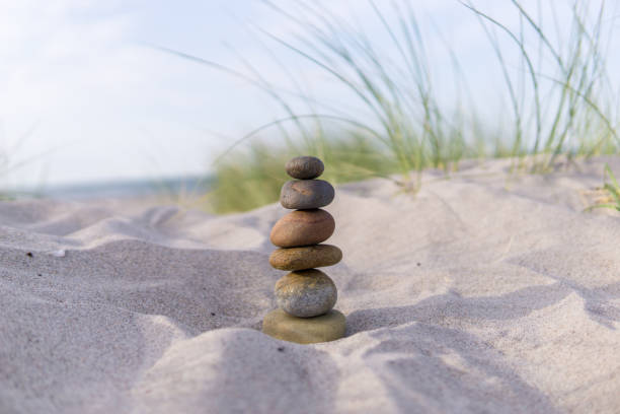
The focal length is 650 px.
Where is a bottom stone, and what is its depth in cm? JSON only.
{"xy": [305, 327], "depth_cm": 60.6}
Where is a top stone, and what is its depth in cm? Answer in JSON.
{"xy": [305, 167], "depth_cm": 62.2}
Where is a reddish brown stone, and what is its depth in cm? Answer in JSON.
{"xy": [303, 228], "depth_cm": 62.3}
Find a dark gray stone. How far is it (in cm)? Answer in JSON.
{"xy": [306, 194], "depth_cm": 62.0}
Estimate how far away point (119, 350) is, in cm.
52.7
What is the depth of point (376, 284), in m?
0.741
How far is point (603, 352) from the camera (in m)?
0.535
